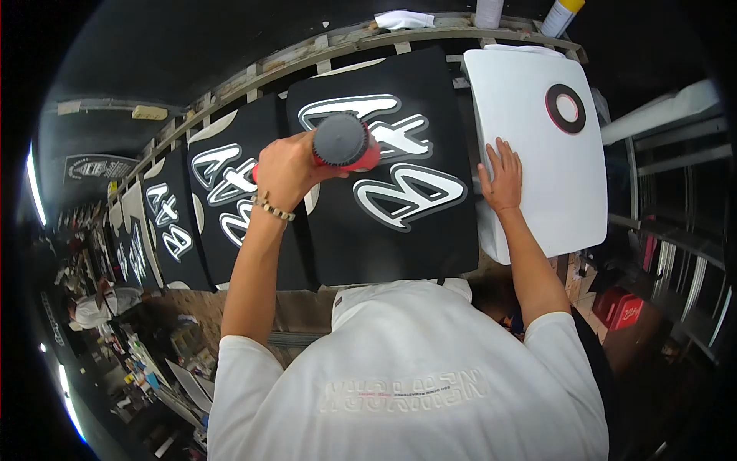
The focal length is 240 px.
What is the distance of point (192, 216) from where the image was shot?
634mm

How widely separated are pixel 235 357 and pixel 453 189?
529 mm

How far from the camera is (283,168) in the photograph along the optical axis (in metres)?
0.278

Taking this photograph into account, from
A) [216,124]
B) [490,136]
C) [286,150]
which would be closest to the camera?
[286,150]

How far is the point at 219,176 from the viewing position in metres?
0.592

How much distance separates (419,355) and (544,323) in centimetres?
18.4

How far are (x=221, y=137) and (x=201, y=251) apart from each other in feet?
1.306

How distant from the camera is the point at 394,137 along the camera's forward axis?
51.3 cm

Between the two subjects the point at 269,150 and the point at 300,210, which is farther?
the point at 300,210

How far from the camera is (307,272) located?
0.617 metres

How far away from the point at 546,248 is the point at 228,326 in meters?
0.707

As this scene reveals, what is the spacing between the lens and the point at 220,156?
579 mm

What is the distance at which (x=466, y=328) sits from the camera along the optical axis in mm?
306

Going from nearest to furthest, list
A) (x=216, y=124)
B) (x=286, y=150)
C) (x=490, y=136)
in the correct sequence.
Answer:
(x=286, y=150), (x=490, y=136), (x=216, y=124)

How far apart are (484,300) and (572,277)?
36.71 inches

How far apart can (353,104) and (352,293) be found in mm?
474

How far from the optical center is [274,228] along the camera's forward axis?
29.1cm

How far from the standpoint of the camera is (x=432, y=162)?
515mm

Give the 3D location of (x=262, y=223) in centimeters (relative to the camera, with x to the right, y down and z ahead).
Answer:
(-15.9, -1.0, 28.7)

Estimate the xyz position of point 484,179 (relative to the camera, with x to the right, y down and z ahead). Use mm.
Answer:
(227, -114, 478)

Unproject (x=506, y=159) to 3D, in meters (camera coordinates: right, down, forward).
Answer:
(0.276, -0.160, 0.455)

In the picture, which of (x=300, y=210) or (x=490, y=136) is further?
(x=300, y=210)

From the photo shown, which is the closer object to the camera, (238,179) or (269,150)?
(269,150)
